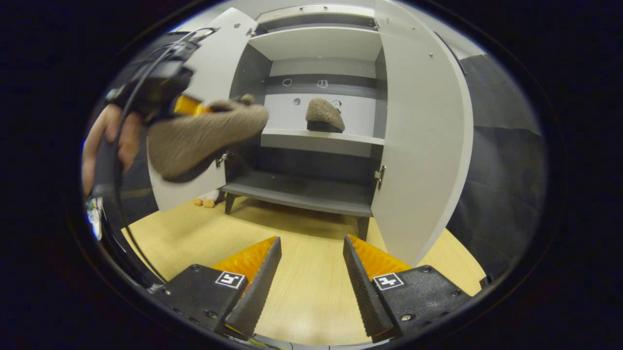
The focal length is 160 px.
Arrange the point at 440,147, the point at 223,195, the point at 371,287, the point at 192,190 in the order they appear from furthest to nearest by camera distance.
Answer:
the point at 223,195, the point at 192,190, the point at 440,147, the point at 371,287

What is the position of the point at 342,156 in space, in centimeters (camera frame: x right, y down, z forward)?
(12.1, -10.2, 62.5)

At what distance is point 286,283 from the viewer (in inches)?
9.81

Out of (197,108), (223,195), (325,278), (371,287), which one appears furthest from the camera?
(223,195)

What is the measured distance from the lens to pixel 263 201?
0.61 metres

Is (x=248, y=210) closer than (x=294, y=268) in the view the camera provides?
No

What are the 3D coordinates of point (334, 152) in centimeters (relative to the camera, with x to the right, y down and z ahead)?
(8.8, -12.3, 62.9)

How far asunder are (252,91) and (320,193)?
52.2 cm

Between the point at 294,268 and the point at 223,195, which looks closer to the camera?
the point at 294,268

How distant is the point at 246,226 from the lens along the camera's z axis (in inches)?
17.14

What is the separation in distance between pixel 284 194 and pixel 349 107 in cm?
45.7

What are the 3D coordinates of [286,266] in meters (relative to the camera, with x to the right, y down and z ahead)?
(-0.059, 0.226, 0.301)

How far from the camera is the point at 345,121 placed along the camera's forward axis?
0.58 meters

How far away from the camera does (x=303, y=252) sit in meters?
0.35

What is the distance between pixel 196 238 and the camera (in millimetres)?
323

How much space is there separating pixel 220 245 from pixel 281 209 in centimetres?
28.1

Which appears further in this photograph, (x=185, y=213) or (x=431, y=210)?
(x=185, y=213)

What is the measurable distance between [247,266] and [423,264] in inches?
18.25

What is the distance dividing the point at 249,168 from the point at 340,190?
15.13 inches

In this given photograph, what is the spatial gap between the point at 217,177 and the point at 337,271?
0.45m

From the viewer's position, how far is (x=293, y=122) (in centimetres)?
62.5

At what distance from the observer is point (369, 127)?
56.7 cm

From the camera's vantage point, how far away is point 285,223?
0.48 metres
